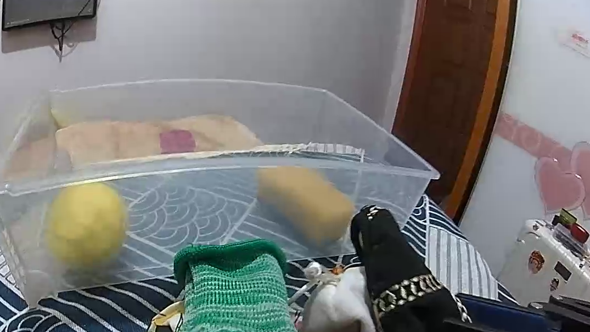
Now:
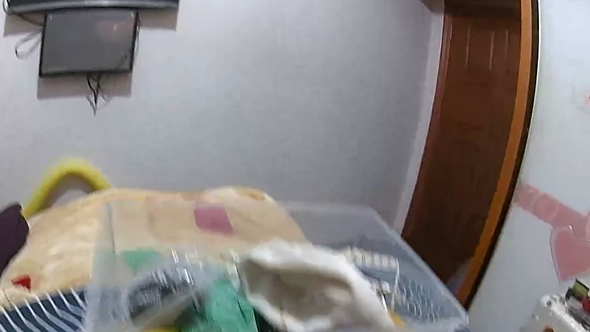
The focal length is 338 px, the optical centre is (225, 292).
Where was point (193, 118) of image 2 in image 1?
[161, 57]
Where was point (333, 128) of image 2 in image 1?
[307, 62]
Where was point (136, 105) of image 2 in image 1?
[102, 48]
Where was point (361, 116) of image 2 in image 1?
[336, 51]
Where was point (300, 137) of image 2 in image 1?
[273, 71]
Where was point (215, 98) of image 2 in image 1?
[183, 36]
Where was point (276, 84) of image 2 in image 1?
[245, 20]
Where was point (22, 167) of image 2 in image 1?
out of view
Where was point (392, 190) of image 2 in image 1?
hidden
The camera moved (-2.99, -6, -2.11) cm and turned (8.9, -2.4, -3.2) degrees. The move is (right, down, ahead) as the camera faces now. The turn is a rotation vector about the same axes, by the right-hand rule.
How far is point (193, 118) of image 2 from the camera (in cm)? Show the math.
Same point in image 1: (161, 57)
Lens distortion: too large to triangulate
Depth ≈ 140.6 cm
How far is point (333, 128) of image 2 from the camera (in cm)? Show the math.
Same point in image 1: (307, 62)
Lens distortion: too large to triangulate
Depth ≈ 167.0 cm
